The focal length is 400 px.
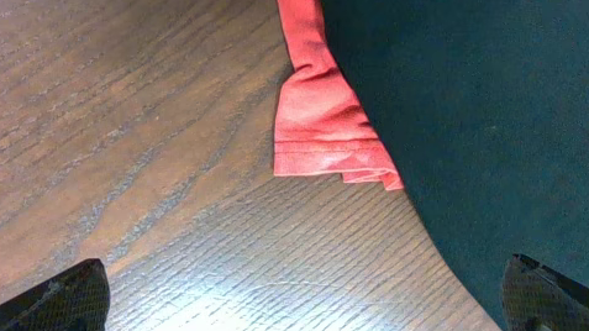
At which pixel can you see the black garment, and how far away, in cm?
(527, 84), 23.6 cm

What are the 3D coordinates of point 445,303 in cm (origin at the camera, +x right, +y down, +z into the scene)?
(8.9, 8.2, 24.0)

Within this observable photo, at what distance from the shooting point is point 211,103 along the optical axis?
0.711ft

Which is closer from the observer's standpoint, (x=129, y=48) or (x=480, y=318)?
(x=129, y=48)

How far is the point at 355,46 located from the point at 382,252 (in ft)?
0.389

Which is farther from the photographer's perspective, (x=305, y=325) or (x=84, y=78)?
(x=305, y=325)

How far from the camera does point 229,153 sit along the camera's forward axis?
21.9 cm

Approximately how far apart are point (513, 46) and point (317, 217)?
0.155 meters

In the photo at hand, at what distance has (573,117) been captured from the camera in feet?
0.792

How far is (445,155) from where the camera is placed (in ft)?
0.761

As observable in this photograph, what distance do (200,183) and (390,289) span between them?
0.408 ft

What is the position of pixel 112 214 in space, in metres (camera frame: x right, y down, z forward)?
(-0.095, 0.025, 0.213)

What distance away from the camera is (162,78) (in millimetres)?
213

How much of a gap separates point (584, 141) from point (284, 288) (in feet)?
0.670

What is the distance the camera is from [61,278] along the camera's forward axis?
3.38 inches

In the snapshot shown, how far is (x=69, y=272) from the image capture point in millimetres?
88

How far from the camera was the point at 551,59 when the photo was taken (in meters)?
0.238
